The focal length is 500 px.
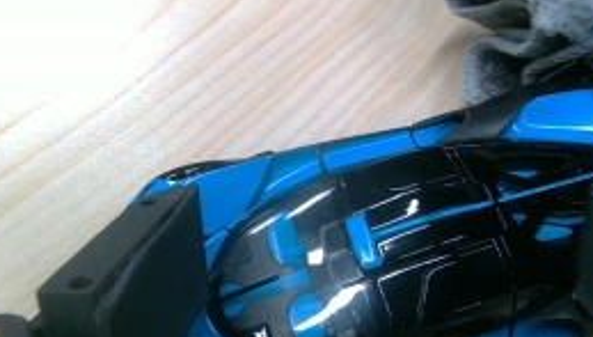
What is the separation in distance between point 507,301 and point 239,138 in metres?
0.088

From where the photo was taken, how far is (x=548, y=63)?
0.129m

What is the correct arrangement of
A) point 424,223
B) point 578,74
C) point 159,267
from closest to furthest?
point 159,267 < point 424,223 < point 578,74

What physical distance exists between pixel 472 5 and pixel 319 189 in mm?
83

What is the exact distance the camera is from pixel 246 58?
0.543 feet

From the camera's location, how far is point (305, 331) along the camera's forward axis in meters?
0.094

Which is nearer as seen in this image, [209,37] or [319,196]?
[319,196]

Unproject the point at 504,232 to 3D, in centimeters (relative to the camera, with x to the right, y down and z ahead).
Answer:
(4.1, 1.3, 9.5)

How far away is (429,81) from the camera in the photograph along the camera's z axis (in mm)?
161

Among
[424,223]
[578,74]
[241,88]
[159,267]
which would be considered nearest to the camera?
[159,267]

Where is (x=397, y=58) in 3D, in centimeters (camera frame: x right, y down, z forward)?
(3.4, -3.7, 16.6)

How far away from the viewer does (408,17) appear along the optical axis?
177 millimetres

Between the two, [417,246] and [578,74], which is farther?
[578,74]

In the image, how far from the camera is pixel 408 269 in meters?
0.093

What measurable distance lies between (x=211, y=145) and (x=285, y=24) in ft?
0.180

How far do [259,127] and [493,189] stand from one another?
0.244 ft

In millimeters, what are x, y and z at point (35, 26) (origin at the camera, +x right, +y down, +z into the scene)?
(-85, -46, 172)

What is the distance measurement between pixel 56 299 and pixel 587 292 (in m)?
0.082

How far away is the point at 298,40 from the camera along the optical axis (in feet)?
0.558

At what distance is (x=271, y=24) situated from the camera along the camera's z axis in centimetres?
17.4

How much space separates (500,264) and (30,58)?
0.497 feet

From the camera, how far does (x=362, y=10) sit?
178 millimetres

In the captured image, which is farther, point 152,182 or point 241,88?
point 241,88
